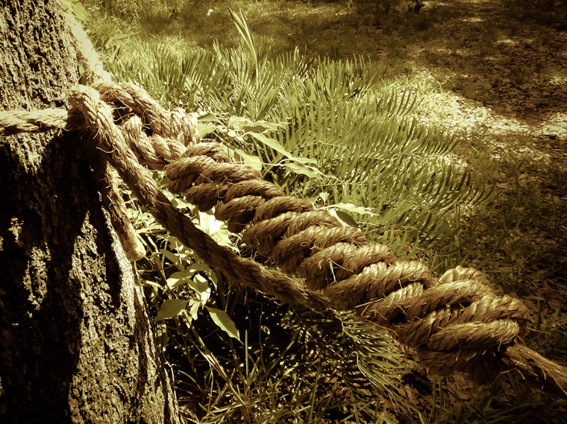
How far should the jaws open to grab the thick braided rope near x=311, y=247? Answer in inches. 4.0
Which is nearer to the camera, would you say: the thick braided rope near x=311, y=247 or the green leaf near x=354, y=209? thick braided rope
